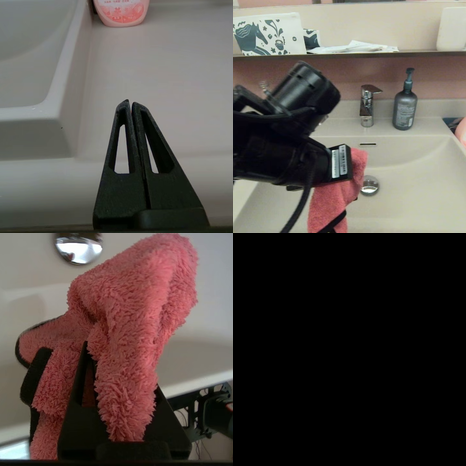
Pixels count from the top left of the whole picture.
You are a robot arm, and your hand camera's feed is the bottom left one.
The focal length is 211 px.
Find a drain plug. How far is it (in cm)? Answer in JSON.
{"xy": [77, 247], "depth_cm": 30.5}
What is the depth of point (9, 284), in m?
0.289
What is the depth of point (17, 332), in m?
0.297
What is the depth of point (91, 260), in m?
0.321
